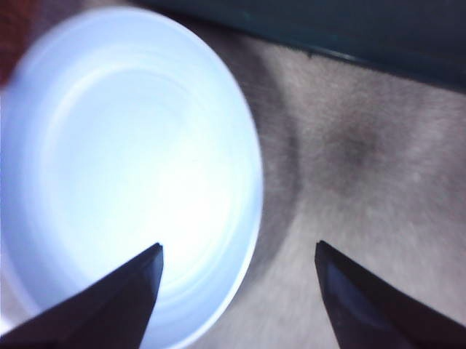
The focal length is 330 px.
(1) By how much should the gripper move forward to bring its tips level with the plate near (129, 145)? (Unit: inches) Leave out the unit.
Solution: 4.0
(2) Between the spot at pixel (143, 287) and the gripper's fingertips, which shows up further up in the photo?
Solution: the gripper's fingertips
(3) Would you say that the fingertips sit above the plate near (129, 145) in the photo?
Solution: no
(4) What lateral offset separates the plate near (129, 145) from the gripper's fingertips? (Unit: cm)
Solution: left by 7.1
